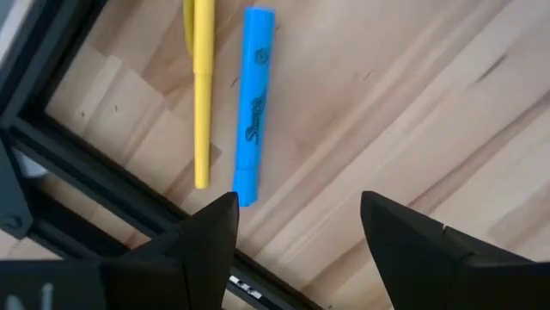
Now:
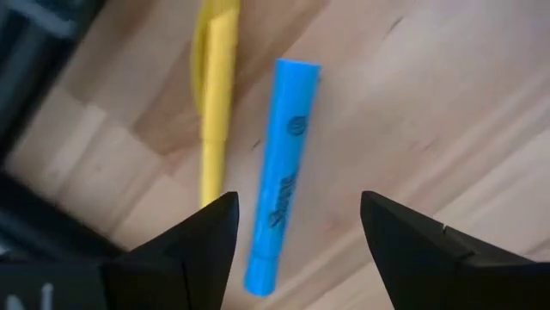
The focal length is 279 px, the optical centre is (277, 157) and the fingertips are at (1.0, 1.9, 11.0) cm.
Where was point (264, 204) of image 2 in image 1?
[242, 122]
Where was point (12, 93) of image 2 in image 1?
[56, 43]
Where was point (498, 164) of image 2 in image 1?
[424, 88]
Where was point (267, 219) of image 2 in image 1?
[245, 134]
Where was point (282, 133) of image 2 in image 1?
[251, 64]
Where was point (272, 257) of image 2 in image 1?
[252, 168]
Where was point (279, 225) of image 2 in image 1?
[255, 138]
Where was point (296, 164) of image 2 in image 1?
[264, 87]
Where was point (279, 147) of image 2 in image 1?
[250, 75]
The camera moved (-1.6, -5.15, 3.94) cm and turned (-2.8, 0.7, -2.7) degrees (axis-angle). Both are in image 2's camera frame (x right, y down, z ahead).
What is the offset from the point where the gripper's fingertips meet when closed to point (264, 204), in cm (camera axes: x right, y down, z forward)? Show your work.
In image 1: (242, 122)
Lens distortion: small
Corrected for the turn = (242, 122) rotated by (2.8, -0.7, 2.7) degrees = (240, 106)
Parallax in y = 106 - 204 = -98 px
Pixels from centre = 106 - 157 = -51 px
Depth = (focal length · move down - pixels from centre · move ahead) / parallax = (279 · (-5.15) - (-51) · 3.94) / (-98) = (-1436.85 - (-200.94)) / (-98) = -1235.91 / (-98) = 12.6 cm
Right of the camera = (x - centre x) · depth / focal length = (264 - 277) · 12.6 / 279 = -0.6 cm
Down from the camera = (y - centre y) · depth / focal length = (204 - 157) · 12.6 / 279 = 2.1 cm
Offset = (right, down, depth) - fingertips = (-0.6, 2.1, 12.6) - (1.0, 1.9, 11.0) = (-1.6, 0.2, 1.6) cm
If I closed now, would that point be between the fingertips? no
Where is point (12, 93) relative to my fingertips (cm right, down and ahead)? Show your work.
In image 1: (56, 43)
Lens distortion: small
Corrected for the turn = (56, 43) rotated by (2.8, -0.7, 2.7) degrees = (51, 15)
Parallax in y = 15 - 93 = -78 px
Pixels from centre = 15 - 157 = -142 px
Depth = (focal length · move down - pixels from centre · move ahead) / parallax = (279 · (-5.15) - (-142) · 3.94) / (-78) = (-1436.85 - (-559.48)) / (-78) = -877.37 / (-78) = 11.2 cm
Right of the camera ≈ -10.8 cm
Down from the camera ≈ -2.6 cm
Offset = (right, down, depth) - fingertips = (-10.8, -2.6, 11.2) - (1.0, 1.9, 11.0) = (-11.8, -4.5, 0.2) cm
If I closed now, would that point be between the fingertips? no
